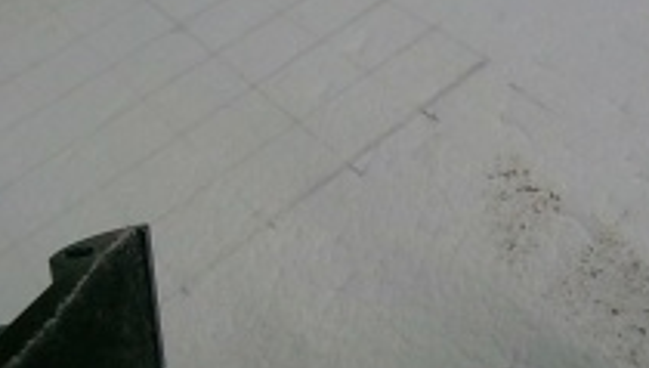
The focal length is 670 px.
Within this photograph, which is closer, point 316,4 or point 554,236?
point 554,236

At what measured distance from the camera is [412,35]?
0.19m

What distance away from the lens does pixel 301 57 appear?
0.619 ft

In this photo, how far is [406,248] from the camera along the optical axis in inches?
5.62

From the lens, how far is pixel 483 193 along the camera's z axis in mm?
149

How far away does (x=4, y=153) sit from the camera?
183mm

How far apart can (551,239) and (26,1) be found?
7.30 inches

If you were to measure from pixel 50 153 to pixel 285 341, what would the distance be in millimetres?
89

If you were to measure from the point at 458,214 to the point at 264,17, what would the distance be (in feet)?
0.30

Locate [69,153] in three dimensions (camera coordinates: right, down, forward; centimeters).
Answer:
(-6.6, -0.8, 17.9)

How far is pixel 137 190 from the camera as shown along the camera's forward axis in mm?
167

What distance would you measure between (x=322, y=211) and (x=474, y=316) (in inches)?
1.68

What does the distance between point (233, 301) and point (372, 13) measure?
0.317 feet

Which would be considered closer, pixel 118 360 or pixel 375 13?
pixel 118 360

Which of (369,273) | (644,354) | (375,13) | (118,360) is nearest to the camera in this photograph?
(118,360)

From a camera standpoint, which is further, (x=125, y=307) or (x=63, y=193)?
(x=63, y=193)

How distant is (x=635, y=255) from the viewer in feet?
0.43

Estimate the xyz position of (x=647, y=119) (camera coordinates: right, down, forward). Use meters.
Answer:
(0.076, -0.015, 0.155)

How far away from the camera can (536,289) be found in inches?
5.18

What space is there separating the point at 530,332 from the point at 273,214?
6.2 cm

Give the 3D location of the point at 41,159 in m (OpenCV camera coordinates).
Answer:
(-0.073, -0.006, 0.179)

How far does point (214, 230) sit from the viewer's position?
0.508 feet

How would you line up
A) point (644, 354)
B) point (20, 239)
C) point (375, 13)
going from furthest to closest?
1. point (375, 13)
2. point (20, 239)
3. point (644, 354)
